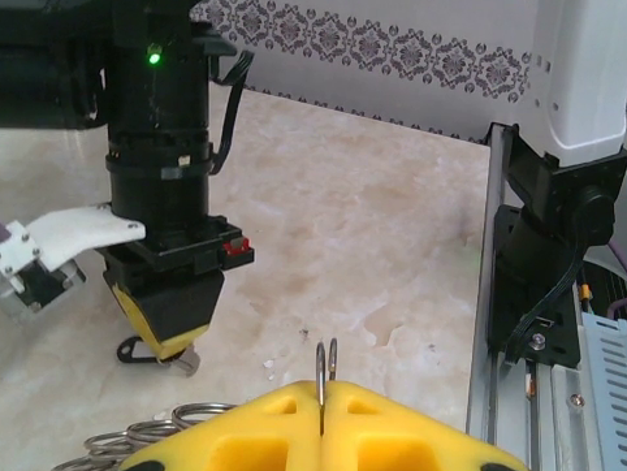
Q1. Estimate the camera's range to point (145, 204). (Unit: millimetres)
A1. Approximately 279mm

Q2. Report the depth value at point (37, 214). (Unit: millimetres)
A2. Approximately 479mm

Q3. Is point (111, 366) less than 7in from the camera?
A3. Nope

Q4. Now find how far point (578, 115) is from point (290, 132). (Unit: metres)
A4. Approximately 0.373m

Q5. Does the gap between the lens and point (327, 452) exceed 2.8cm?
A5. Yep

